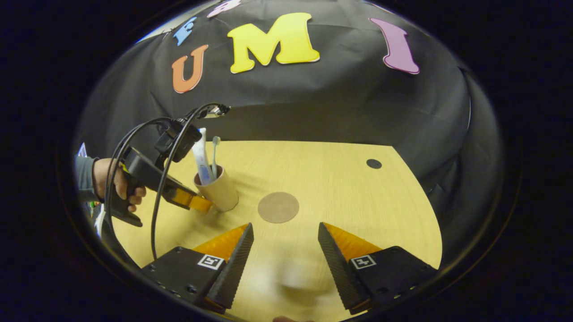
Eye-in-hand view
camera depth of the point at (177, 93) (cm) = 48.0
distance the point at (376, 232) to the point at (170, 112) (cm) = 102.1
the point at (304, 77) observed depth (cm) = 37.7
range to the point at (242, 76) (cm) = 41.7
3D dist the point at (242, 76) to the point at (304, 77) (cm) = 22.9
spatial distance the point at (219, 208) to the point at (177, 93) (cm) = 68.9
the point at (344, 181) camera depth (cm) = 36.5
